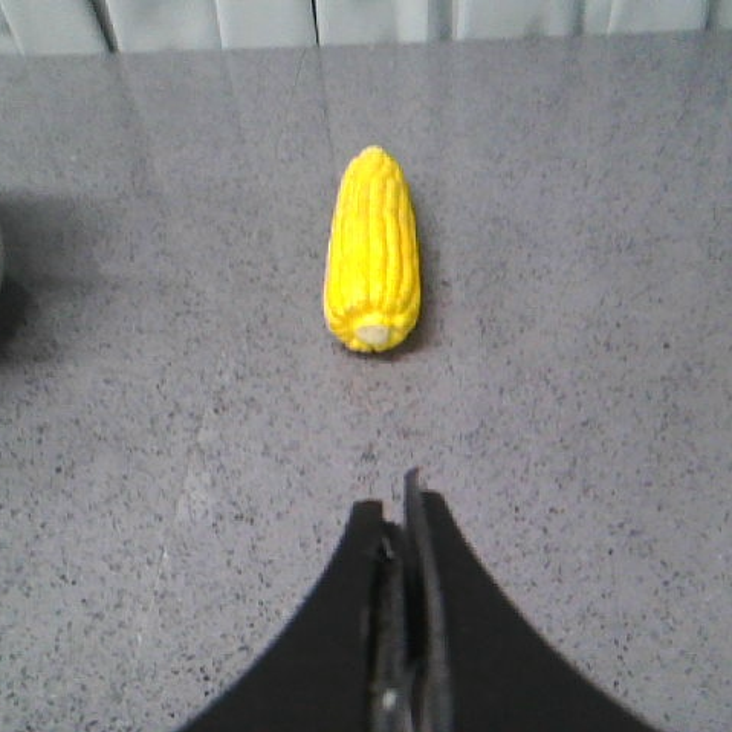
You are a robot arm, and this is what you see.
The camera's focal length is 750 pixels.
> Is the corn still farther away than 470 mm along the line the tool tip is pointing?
no
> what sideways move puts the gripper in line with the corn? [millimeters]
left 12 mm
